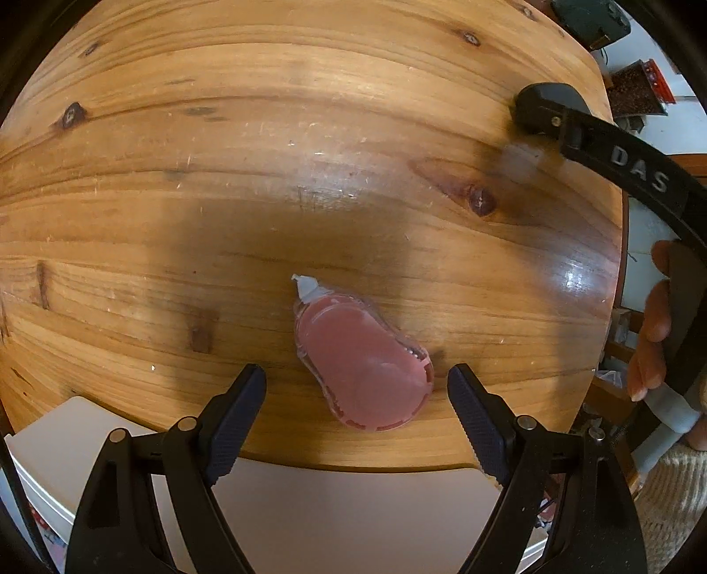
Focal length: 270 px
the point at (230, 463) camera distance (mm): 72
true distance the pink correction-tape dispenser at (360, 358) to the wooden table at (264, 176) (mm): 82
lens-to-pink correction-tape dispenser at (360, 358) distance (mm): 102
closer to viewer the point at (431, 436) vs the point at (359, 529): point at (359, 529)
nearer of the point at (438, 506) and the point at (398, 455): point at (438, 506)
